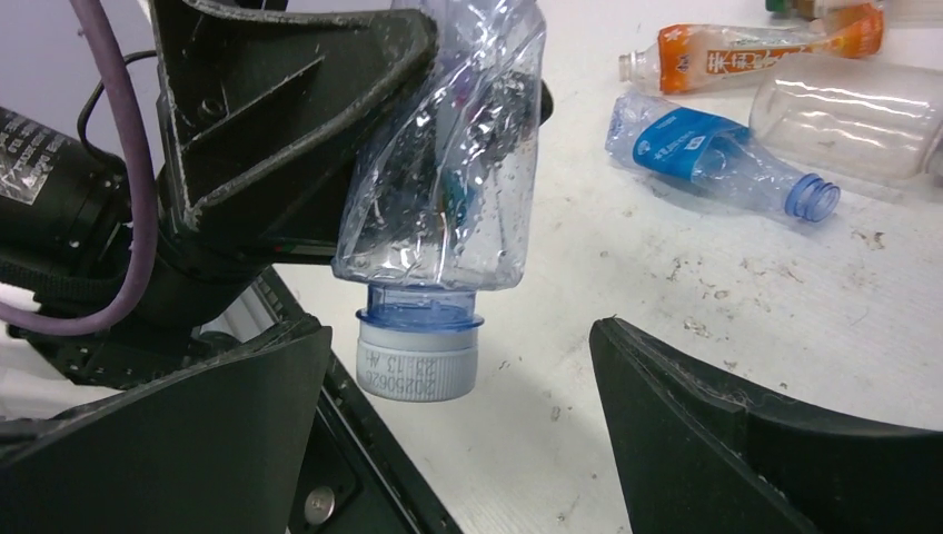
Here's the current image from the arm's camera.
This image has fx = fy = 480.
Input: Looking from the bottom of the picture upward, is the crushed blue-labelled bottle at (437, 210) seen later than the white bottle cap at (417, 366)?
Output: yes
Input: Measuring in pixels up from the bottom edge of the photo, is the crushed blue-labelled bottle at (437, 210) at a greater height than the white bottle cap at (417, 366)?
Output: yes
